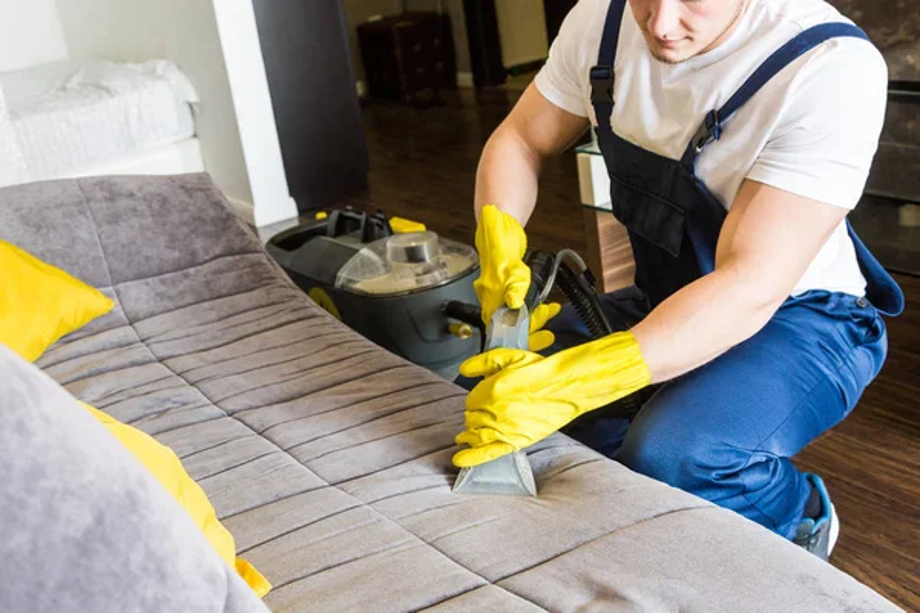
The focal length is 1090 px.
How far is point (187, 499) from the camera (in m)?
1.225
